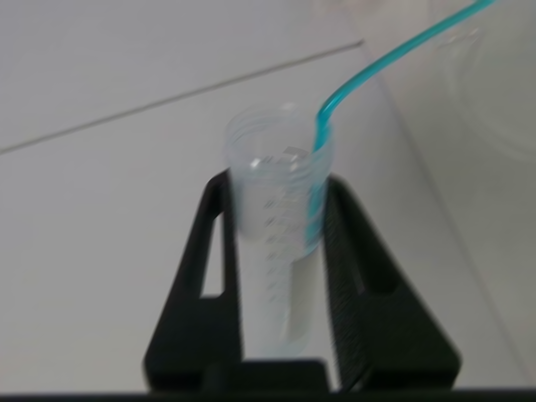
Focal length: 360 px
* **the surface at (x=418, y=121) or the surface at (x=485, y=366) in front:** The surface at (x=485, y=366).
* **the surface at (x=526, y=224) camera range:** 28.6 centimetres.
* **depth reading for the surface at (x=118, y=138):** 38.7 centimetres.
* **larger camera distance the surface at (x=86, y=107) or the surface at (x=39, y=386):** The surface at (x=86, y=107).
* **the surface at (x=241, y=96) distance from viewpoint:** 39.9 centimetres.
